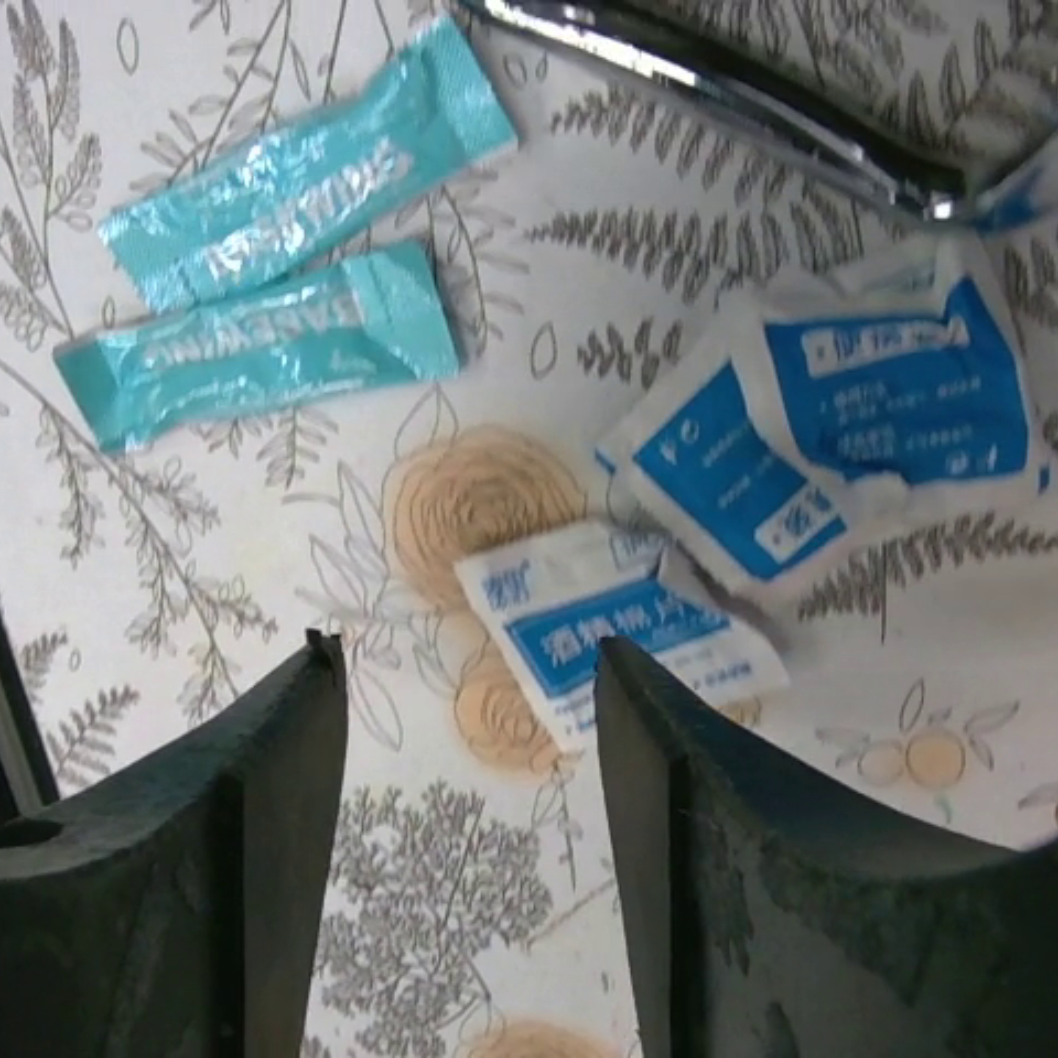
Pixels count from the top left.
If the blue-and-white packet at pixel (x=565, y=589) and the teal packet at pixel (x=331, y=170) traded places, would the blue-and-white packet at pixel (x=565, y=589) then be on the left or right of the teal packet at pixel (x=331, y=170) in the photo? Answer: left
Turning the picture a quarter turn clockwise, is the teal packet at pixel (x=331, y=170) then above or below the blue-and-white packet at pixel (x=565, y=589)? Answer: above
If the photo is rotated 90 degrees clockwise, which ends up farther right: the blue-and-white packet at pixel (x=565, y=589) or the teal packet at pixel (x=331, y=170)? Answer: the teal packet
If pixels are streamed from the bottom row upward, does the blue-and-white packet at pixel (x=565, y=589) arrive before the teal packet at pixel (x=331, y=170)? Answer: yes
